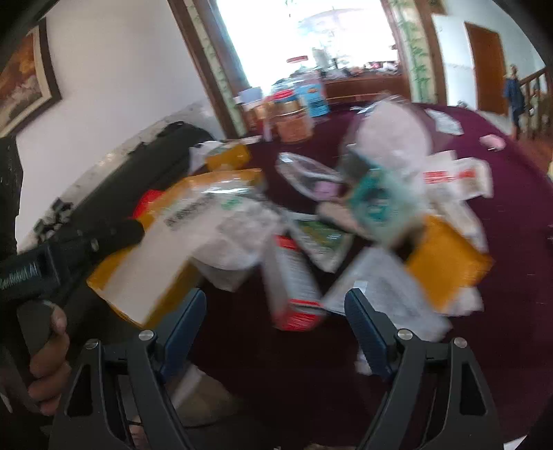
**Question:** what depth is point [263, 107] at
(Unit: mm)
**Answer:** 558 millimeters

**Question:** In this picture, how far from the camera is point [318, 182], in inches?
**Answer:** 11.1 inches

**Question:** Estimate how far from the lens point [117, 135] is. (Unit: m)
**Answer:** 1.066 meters

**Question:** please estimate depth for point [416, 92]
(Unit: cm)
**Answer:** 86.5 centimeters

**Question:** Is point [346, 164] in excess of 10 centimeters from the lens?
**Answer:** Yes

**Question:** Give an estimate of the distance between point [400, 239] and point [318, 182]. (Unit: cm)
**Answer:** 13.6 centimeters

